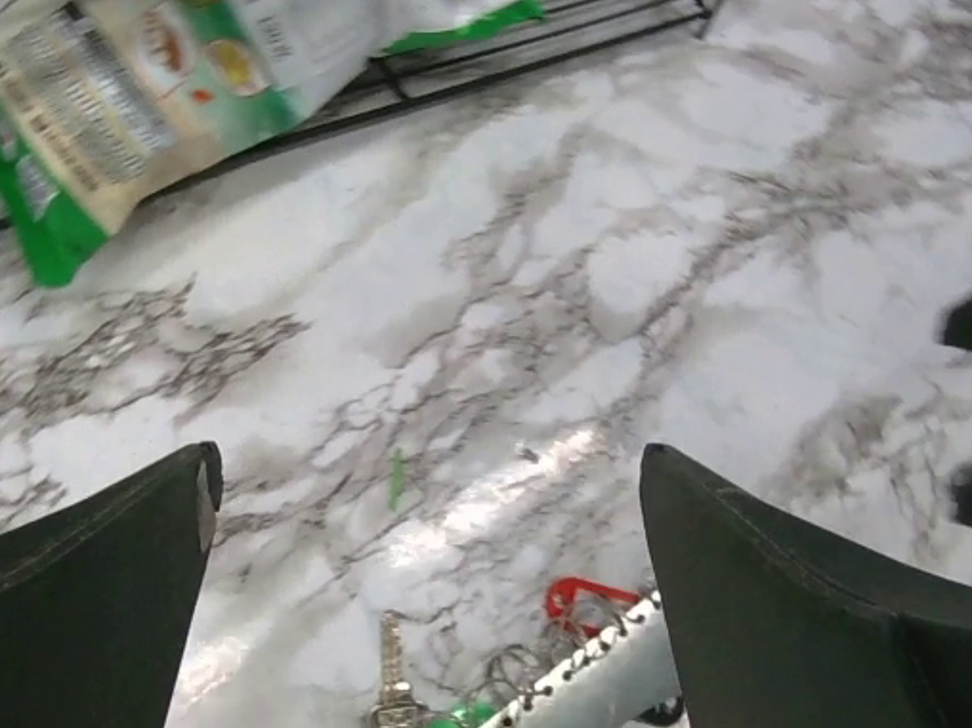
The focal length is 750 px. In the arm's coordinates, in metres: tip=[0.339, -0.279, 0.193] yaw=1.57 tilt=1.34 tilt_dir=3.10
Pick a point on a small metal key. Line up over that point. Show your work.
Small metal key: pixel (398, 713)
Spot straight below the gripper: (368, 604)
Error right in the picture ≈ 0.014 m
Error up in the picture ≈ -0.041 m
Picture right, in the arm's axes = (cos(yaw), sin(yaw)) = (cos(1.57), sin(1.57)) = (0.001, 1.000)
Picture up, in the arm's axes = (-sin(yaw), cos(yaw)) = (-1.000, 0.001)
Move = error right * picture right + error up * picture up = 0.014 * (0.001, 1.000) + (-0.041) * (-1.000, 0.001) = (0.041, 0.014) m
Target = tip + move = (0.339, -0.279) + (0.041, 0.014) = (0.380, -0.265) m
Distance to move = sqrt(0.041^2 + 0.014^2) = 0.043 m
Lined up to begin with (within 0.02 m)? 0.043 >= 0.02, so no
